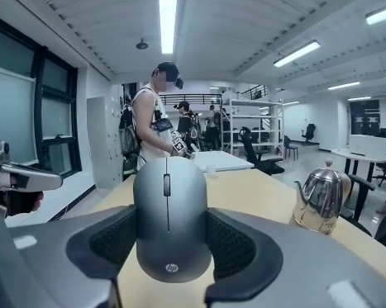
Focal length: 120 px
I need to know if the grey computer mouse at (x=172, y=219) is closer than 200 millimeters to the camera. yes
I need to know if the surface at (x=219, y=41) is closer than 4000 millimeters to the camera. yes
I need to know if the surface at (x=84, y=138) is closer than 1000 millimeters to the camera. no
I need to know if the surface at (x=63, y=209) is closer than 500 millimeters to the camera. no
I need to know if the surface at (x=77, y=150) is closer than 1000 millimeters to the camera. no
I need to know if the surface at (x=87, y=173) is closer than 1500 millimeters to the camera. no
